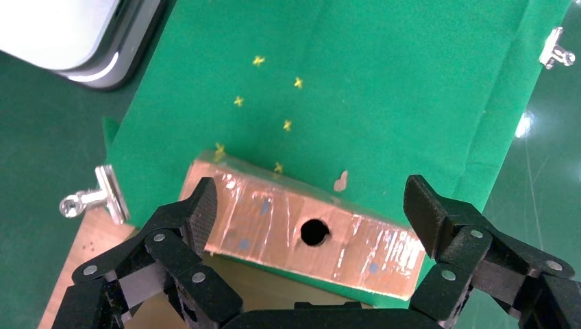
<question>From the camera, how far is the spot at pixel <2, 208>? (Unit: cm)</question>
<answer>36.4 cm</answer>
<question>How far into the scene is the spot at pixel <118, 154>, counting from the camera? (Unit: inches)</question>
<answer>14.6 in</answer>
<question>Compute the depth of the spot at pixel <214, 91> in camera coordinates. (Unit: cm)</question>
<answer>38.8 cm</answer>
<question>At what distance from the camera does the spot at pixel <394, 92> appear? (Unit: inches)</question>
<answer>17.5 in</answer>
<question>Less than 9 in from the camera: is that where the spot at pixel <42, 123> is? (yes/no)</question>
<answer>no</answer>
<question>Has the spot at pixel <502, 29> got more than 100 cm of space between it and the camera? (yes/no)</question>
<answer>no</answer>
